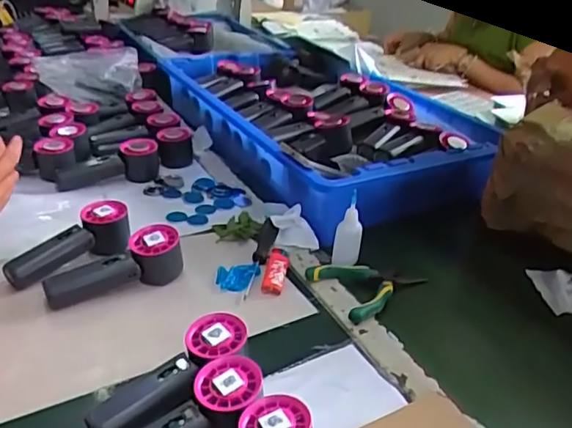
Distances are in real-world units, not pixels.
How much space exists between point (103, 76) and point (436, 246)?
709mm

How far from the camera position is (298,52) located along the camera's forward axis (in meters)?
1.269

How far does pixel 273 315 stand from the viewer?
2.049 feet

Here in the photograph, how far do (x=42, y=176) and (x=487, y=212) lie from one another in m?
0.681

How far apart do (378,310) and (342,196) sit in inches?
5.97

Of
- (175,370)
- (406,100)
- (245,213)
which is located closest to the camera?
(175,370)

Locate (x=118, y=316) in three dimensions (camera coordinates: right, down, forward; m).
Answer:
(-0.183, 0.113, 0.603)

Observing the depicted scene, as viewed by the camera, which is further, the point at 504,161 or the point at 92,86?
the point at 92,86

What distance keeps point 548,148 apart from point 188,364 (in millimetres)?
515

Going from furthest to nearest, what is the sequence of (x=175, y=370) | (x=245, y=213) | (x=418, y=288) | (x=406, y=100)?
(x=406, y=100), (x=245, y=213), (x=418, y=288), (x=175, y=370)

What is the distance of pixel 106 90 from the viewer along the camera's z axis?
43.72 inches

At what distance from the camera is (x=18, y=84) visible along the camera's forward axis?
114.3 centimetres

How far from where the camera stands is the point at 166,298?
63.8 centimetres

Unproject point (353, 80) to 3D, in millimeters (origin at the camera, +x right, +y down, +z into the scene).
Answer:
(137, -268, 1111)

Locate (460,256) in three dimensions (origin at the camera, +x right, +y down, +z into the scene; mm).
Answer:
(248, 60, 785)

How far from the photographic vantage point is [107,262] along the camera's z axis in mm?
637

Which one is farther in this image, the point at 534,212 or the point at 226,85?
the point at 226,85

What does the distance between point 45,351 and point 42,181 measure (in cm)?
38.5

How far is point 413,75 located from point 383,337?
107.0 cm

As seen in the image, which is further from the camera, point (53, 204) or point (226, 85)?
point (226, 85)

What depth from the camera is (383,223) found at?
32.59 inches

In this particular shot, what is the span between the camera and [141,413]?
461 mm

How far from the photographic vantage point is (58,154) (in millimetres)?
862
